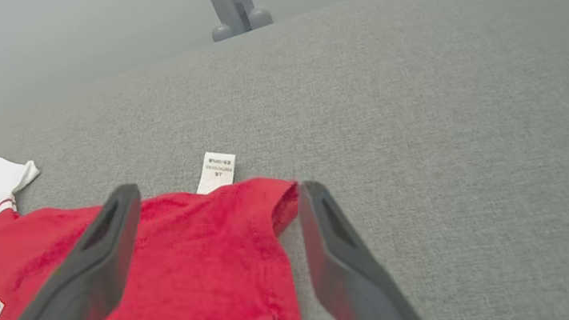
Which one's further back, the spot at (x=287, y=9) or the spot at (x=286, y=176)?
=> The spot at (x=287, y=9).
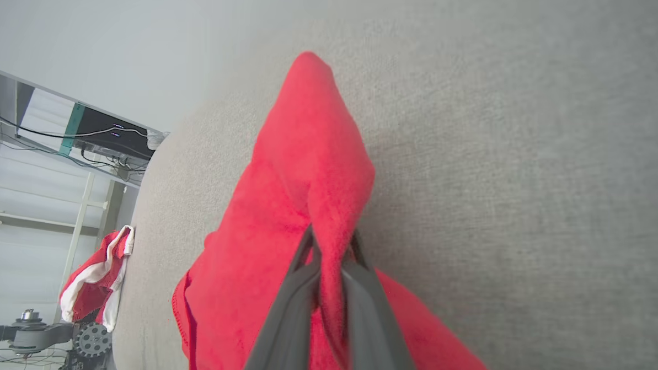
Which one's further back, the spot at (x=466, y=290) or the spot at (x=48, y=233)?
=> The spot at (x=48, y=233).
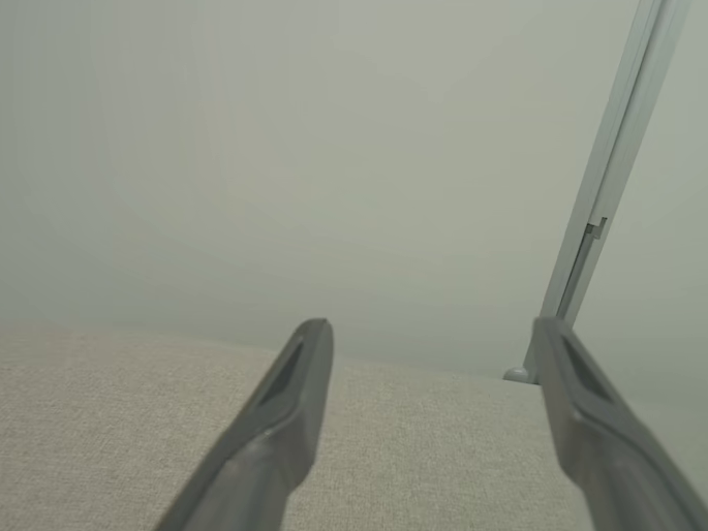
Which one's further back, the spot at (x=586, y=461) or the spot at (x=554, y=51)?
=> The spot at (x=554, y=51).
